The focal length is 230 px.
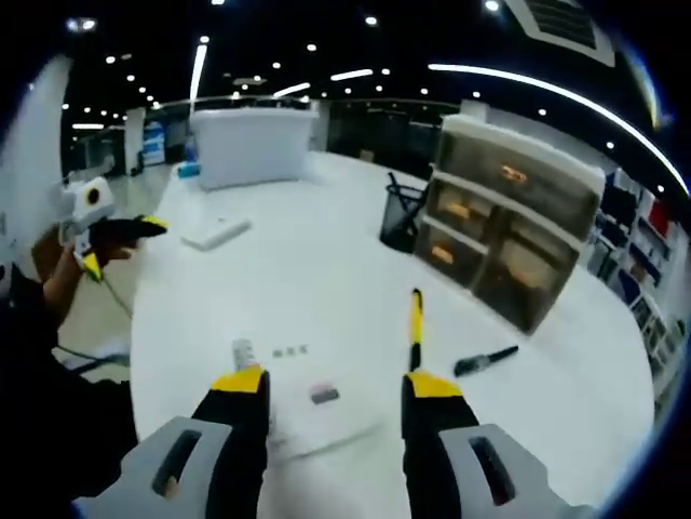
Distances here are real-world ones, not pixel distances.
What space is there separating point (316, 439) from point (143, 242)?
0.432m

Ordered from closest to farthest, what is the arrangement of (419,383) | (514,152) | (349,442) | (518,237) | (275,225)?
(419,383)
(349,442)
(514,152)
(518,237)
(275,225)

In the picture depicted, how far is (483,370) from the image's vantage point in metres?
0.183

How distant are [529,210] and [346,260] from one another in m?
0.256

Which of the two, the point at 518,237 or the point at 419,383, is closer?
the point at 419,383

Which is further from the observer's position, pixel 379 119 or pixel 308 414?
pixel 379 119

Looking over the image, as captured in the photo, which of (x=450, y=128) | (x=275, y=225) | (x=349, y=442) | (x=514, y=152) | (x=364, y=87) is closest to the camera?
(x=349, y=442)

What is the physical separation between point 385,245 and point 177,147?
6654mm

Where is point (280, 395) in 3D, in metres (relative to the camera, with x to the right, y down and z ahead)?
(-0.043, 0.091, 0.143)

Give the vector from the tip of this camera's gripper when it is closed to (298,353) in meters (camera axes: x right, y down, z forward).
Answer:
(-0.045, 0.015, 0.051)

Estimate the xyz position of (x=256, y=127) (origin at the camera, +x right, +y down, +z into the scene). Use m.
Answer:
(-0.237, -0.402, 0.535)

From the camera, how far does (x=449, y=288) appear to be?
0.300 m

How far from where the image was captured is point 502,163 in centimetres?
19.4

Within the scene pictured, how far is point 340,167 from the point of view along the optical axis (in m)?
1.091

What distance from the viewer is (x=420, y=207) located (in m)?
0.331

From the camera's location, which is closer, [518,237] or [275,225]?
[518,237]

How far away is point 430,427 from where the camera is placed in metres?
0.061

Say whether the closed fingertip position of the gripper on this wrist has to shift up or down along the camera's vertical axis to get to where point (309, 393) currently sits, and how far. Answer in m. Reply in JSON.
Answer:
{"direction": "down", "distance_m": 0.036}

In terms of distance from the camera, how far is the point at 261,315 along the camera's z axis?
22.2 centimetres

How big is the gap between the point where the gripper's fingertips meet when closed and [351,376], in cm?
5.1

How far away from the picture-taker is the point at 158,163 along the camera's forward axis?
4302 mm

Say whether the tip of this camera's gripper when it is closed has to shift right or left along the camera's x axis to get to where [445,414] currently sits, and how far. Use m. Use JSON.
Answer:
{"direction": "right", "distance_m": 0.028}

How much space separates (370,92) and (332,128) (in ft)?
4.830

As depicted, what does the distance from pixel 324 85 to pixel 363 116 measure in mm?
1419

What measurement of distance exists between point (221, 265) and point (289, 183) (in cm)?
49.5

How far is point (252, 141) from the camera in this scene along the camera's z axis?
56.0 centimetres

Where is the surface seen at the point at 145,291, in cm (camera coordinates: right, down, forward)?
(-25.1, 3.0, 21.6)
